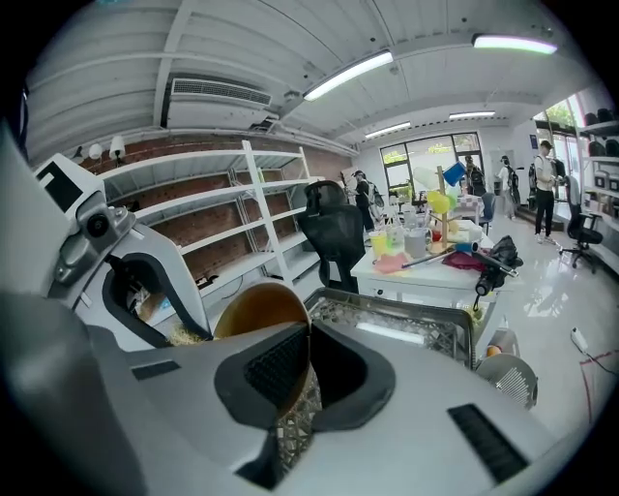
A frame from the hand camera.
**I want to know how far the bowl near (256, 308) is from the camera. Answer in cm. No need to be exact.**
It's 14 cm away.

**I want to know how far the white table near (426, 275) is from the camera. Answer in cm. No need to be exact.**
It's 39 cm away.

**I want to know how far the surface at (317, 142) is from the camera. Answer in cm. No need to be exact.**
It's 289 cm away.

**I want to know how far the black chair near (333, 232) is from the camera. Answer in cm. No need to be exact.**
It's 86 cm away.

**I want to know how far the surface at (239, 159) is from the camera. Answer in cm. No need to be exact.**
It's 149 cm away.

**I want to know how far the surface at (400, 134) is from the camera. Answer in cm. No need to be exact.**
It's 336 cm away.

